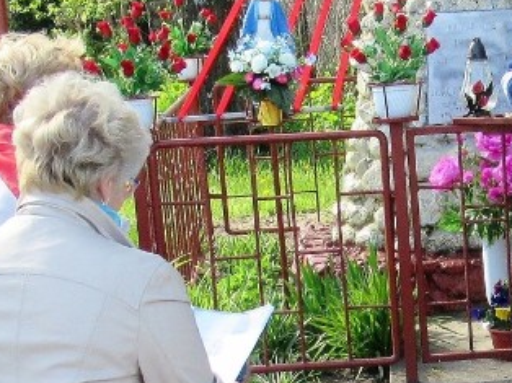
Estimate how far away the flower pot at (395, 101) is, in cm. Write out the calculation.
Opposite edges: (371, 100), (420, 100)
True size ≈ 19.4 cm
Size in the image = 420 - 371 = 49 px
Focal length ≈ 1360 px
Distance from the camera = focal length × true size / size in the image = 1360 × 19.4 / 49 = 538.4 cm
